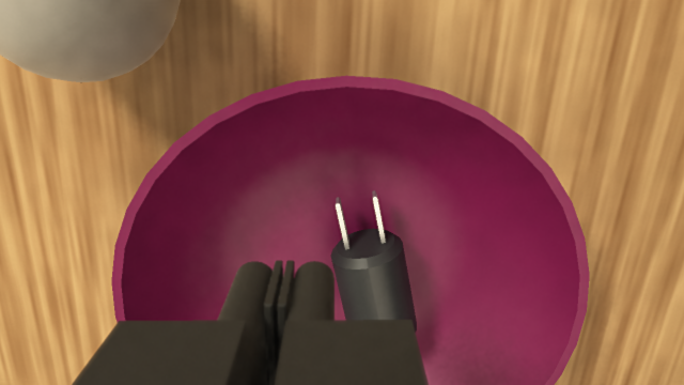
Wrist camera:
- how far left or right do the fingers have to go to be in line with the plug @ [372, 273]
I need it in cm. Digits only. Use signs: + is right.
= 2.2
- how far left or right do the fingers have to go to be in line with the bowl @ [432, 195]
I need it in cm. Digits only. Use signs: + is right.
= 4.5
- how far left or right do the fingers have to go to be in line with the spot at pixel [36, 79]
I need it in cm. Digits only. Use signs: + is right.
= -9.3
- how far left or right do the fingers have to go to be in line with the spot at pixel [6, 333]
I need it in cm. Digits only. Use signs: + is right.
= -12.9
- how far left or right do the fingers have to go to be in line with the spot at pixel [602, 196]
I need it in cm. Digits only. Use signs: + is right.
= 10.9
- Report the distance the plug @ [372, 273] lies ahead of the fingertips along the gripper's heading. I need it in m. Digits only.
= 0.065
